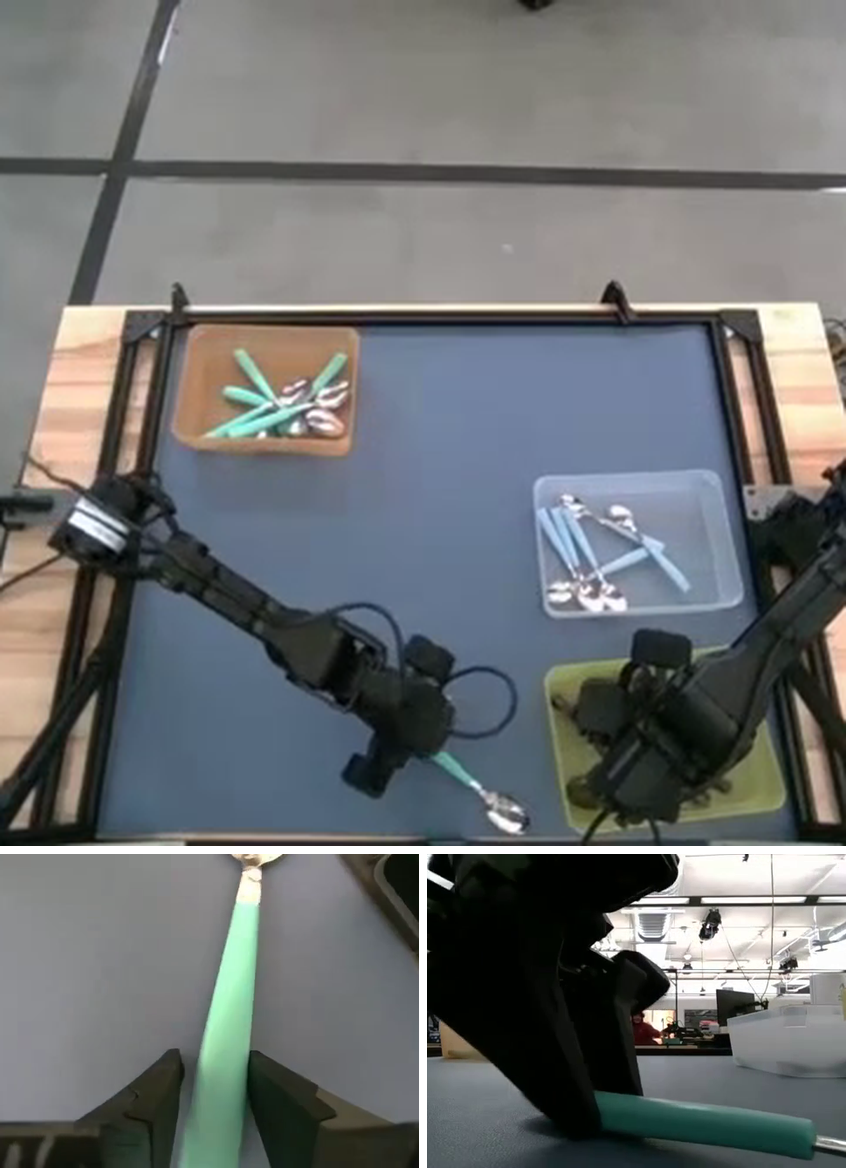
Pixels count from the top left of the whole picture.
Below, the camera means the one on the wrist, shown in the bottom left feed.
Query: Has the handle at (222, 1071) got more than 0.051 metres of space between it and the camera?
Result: yep
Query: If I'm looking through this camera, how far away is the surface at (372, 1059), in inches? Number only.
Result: 3.7
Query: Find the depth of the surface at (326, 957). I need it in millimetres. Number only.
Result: 97
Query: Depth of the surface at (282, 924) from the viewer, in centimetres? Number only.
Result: 9.8
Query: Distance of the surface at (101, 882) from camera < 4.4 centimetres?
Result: nope
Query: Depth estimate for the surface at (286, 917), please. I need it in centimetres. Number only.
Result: 9.9
